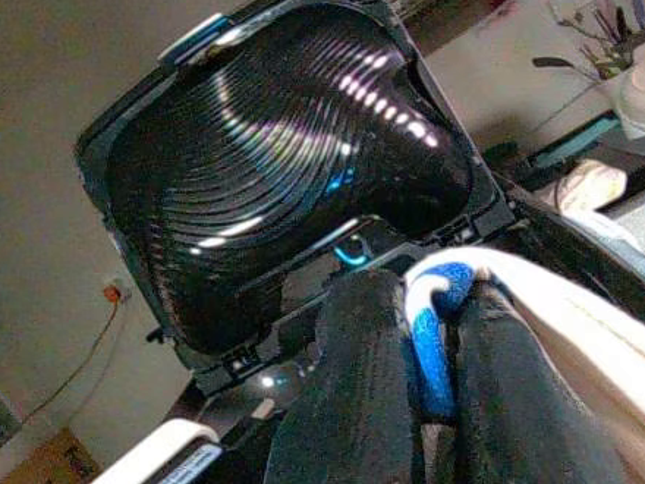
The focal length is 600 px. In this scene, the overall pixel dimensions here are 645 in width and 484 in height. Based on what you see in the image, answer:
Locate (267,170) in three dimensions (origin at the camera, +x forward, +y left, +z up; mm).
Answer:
(717, 65, 85)

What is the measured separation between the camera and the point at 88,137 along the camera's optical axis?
780mm

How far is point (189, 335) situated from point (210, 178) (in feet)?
0.72

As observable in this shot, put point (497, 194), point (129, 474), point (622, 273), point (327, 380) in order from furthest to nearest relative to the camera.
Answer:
point (497, 194) → point (622, 273) → point (129, 474) → point (327, 380)

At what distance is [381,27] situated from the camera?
2.248 feet

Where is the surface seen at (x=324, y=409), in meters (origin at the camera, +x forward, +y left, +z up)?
(0.066, 0.000, -0.019)

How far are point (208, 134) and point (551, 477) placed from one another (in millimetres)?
704

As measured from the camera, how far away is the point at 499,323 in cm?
7.7

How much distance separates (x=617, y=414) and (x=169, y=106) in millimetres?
716

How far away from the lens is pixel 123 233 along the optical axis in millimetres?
803

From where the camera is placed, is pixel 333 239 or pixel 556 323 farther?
pixel 333 239

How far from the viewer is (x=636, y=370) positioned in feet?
0.28

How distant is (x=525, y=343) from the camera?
2.88 inches

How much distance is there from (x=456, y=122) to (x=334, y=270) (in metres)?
0.23

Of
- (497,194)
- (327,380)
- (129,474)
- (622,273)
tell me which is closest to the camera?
(327,380)

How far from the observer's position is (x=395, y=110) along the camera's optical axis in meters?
0.68

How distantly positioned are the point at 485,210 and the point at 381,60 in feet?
0.69

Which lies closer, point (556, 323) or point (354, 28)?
point (556, 323)

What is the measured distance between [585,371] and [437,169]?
605 millimetres

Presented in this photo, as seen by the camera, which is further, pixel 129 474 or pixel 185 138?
pixel 185 138

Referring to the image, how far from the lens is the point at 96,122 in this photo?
786mm

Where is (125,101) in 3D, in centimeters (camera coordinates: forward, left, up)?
(75.3, 24.1, 17.3)

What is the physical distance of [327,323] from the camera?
0.269ft
